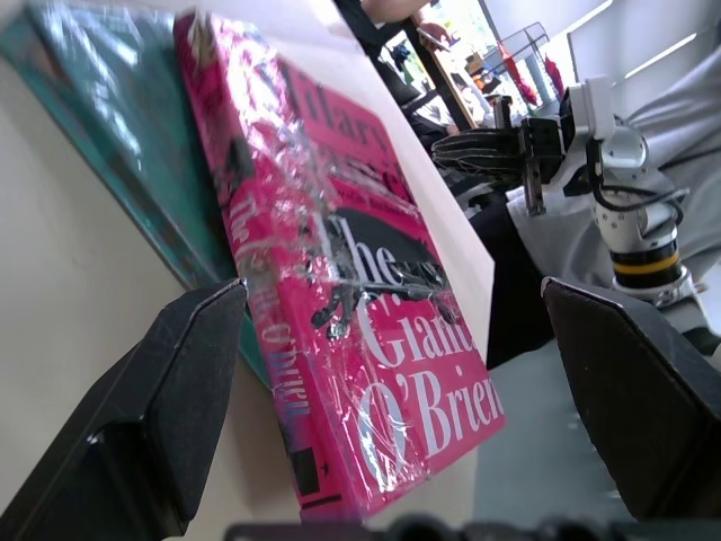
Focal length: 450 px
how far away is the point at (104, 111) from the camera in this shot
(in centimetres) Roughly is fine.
17 centimetres.

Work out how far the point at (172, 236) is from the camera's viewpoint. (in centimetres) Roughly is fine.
That's 18 centimetres.

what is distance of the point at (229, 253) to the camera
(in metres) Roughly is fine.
The point at (229, 253) sits about 0.20 metres away.

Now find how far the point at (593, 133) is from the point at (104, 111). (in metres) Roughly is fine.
I get 0.32 metres.

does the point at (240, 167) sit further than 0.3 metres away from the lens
No

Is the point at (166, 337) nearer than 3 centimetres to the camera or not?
No

